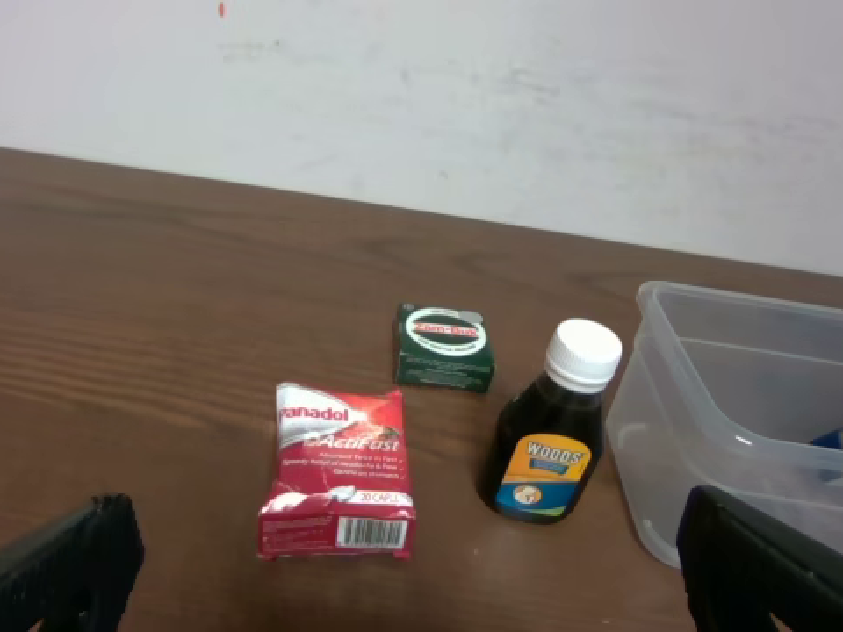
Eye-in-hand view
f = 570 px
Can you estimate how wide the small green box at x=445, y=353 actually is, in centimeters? Roughly 6.2 cm
